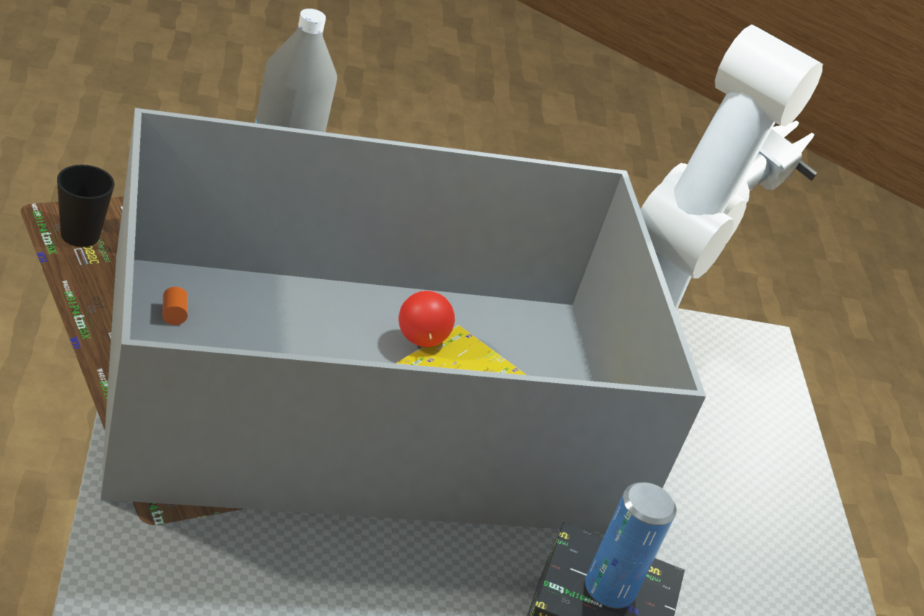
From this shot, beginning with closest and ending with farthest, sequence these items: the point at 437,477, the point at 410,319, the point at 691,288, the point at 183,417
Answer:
the point at 183,417 → the point at 437,477 → the point at 410,319 → the point at 691,288

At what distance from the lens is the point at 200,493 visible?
5.205ft

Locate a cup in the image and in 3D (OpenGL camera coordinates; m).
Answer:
[83, 203], at (-0.452, 0.125, -1.814)

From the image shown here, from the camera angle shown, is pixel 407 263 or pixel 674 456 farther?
pixel 407 263

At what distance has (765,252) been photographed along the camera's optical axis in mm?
3938

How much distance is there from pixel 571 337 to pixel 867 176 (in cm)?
262.6

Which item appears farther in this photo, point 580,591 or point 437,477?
point 437,477

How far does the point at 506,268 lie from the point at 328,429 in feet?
1.58

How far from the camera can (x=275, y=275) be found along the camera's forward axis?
1.91 m

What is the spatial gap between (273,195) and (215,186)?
7.0 cm

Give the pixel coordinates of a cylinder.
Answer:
[175,306]

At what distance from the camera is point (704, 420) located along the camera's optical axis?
6.246 ft

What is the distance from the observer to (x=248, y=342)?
1805mm

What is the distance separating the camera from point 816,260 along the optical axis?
396.7 centimetres

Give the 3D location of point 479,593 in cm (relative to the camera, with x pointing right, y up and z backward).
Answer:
(1.9, -30.1, -160.2)

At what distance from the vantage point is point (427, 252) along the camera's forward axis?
6.304 feet

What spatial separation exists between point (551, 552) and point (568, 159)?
256.5 centimetres

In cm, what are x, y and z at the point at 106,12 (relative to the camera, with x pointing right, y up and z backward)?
(-94.8, 78.8, -405.0)

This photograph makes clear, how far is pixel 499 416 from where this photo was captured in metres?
1.57
